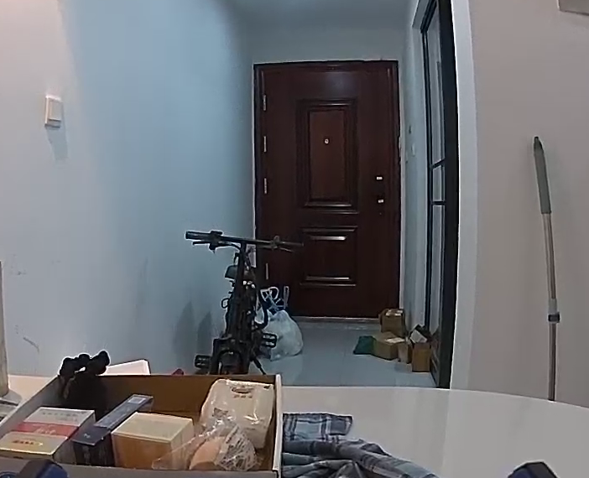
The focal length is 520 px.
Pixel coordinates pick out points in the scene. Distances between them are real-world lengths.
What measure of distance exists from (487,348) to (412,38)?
252.6 cm

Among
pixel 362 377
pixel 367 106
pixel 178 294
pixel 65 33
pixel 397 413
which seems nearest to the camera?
pixel 397 413

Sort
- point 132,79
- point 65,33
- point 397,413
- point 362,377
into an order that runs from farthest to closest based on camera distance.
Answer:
1. point 362,377
2. point 132,79
3. point 65,33
4. point 397,413

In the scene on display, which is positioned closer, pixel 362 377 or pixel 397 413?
pixel 397 413

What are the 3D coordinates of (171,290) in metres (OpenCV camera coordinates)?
(-0.589, 0.240, 2.419)

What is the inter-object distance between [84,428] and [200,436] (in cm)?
10.2

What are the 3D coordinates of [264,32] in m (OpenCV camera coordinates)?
(-0.243, -1.780, 4.170)

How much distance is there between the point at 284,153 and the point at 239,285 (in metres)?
1.926

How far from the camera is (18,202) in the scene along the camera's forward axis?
125.5cm

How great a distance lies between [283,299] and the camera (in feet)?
11.163

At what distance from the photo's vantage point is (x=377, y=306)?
13.764 feet

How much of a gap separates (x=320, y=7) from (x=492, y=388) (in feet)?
10.054

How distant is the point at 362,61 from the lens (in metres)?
4.124

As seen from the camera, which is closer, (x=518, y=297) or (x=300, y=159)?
(x=518, y=297)

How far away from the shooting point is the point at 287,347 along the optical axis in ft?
10.060

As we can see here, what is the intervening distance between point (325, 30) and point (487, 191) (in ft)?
10.188

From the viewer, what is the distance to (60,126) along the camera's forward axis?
145.6 cm

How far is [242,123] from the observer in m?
3.860

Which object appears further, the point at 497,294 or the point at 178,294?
the point at 178,294

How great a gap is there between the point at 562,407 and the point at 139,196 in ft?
6.056

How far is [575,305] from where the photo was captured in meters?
1.446

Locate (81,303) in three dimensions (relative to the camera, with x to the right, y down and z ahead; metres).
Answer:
(-0.696, 0.196, 1.581)

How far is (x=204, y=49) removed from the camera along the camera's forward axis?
9.485 feet
